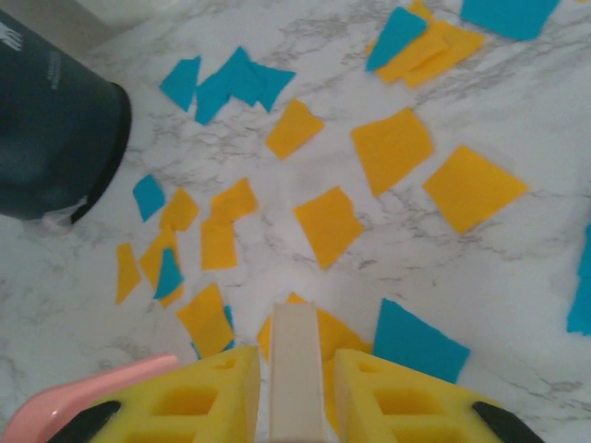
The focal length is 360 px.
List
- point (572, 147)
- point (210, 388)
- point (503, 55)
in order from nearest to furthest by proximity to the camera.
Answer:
point (210, 388)
point (572, 147)
point (503, 55)

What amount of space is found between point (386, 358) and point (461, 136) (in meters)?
0.17

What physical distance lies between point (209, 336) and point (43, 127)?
0.29 meters

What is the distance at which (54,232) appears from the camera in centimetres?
49.4

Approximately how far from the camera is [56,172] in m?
0.42

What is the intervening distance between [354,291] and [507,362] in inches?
4.05

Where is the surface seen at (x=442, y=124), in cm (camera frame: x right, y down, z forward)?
(11.0, -7.5, 27.0)

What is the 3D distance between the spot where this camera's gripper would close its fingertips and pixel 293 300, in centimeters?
19.5

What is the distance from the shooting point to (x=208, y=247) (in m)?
0.35

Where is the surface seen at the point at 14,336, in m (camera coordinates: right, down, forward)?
(-0.364, 0.145, 0.466)

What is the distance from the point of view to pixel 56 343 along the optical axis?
16.49 inches

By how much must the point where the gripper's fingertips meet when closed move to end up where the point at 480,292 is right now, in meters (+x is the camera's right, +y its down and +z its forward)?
(0.115, 0.006, 0.132)

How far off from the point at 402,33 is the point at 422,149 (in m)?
0.12

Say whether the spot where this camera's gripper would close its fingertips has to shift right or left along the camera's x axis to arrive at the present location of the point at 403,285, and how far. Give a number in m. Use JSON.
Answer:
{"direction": "right", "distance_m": 0.074}

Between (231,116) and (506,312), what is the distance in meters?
0.31

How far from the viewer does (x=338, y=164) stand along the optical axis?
0.999 feet

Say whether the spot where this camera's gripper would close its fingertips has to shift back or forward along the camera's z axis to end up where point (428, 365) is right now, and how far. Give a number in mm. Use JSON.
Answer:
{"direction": "forward", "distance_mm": 135}

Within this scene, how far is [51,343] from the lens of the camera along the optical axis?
42.4cm

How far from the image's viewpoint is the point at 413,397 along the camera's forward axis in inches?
2.76

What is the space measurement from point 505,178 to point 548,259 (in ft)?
0.19

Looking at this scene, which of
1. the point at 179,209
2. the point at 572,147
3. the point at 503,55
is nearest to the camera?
the point at 572,147

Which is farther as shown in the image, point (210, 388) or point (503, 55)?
point (503, 55)

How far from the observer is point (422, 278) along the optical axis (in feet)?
0.80

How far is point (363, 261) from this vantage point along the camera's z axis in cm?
26.9

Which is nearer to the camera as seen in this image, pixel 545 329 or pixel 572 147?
pixel 545 329

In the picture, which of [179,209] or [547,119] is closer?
[547,119]

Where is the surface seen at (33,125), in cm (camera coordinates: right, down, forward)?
(-27.9, -10.5, 38.4)
